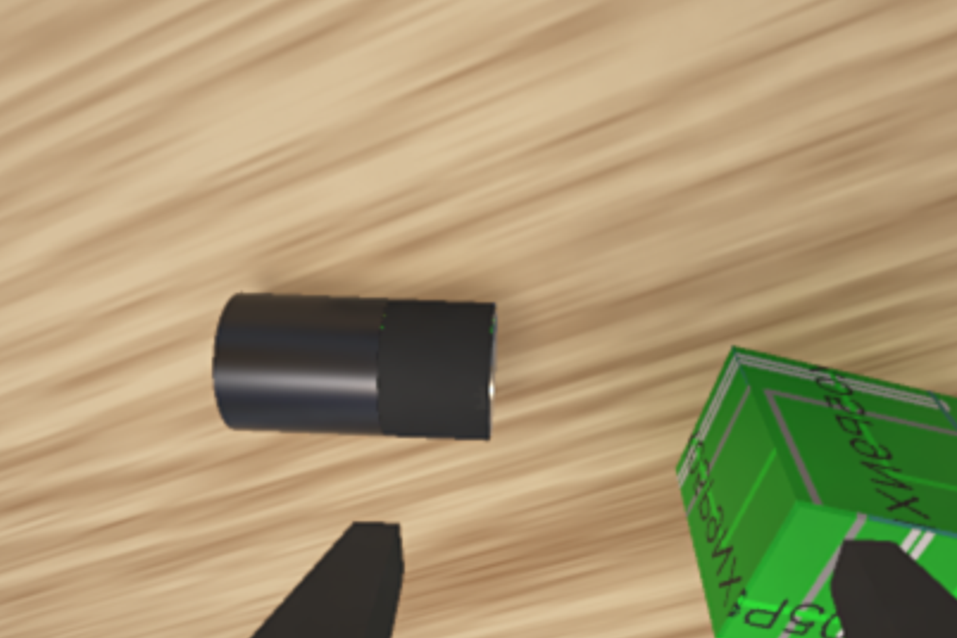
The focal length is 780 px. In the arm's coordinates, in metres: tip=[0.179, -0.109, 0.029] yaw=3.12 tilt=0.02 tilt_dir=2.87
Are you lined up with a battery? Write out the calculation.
Battery: pixel (355, 365)
Spot straight below the gripper: (584, 273)
Offset right in the image ≈ -0.051 m
Offset up in the image ≈ -0.009 m
Image right, in the arm's axes = (cos(yaw), sin(yaw)) = (cos(3.12), sin(3.12)) = (-1.000, 0.022)
Image up, in the arm's axes = (-sin(yaw), cos(yaw)) = (-0.022, -1.000)
Move = offset right × image right + offset up × image up = -0.051 × (-1.000, 0.022) + (-0.009) × (-0.022, -1.000) = (0.051, 0.008) m
Target = tip + move = (0.179, -0.109) + (0.051, 0.008) = (0.230, -0.101) m
Distance to move = √(0.051² + 0.008²) = 0.052 m
Lined up (within 0.02 m)? 0.052 ≥ 0.02, so no
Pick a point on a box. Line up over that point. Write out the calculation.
Box: pixel (865, 477)
Spot straight below the gripper: (584, 273)
Offset right in the image ≈ 0.058 m
Offset up in the image ≈ -0.024 m
Image right, in the arm's axes = (cos(yaw), sin(yaw)) = (cos(3.12), sin(3.12)) = (-1.000, 0.022)
Image up, in the arm's axes = (-sin(yaw), cos(yaw)) = (-0.022, -1.000)
Move = offset right × image right + offset up × image up = 0.058 × (-1.000, 0.022) + (-0.024) × (-0.022, -1.000) = (-0.057, 0.025) m
Target = tip + move = (0.179, -0.109) + (-0.057, 0.025) = (0.122, -0.084) m
Distance to move = √((-0.057)² + 0.025²) = 0.062 m
Lined up already (within 0.02 m)? 0.062 ≥ 0.02, so no
